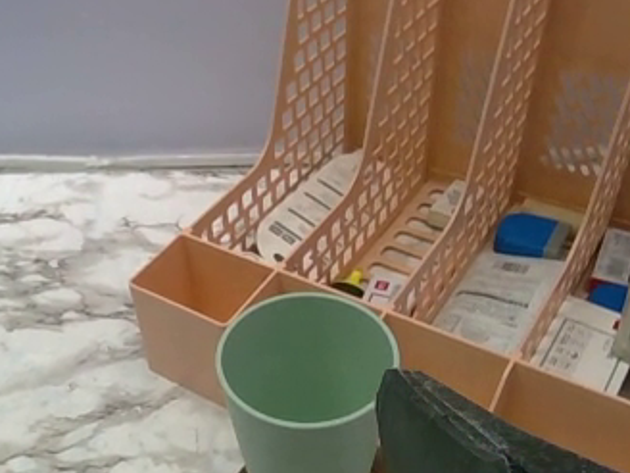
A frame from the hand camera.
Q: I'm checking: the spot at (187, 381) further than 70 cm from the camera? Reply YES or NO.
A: NO
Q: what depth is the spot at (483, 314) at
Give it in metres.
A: 0.581 m
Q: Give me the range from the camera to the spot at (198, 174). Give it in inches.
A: 30.0 in
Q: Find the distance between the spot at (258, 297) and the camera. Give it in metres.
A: 0.498 m
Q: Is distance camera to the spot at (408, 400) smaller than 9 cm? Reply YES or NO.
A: NO
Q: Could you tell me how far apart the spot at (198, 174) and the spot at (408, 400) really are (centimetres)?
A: 65.1 cm
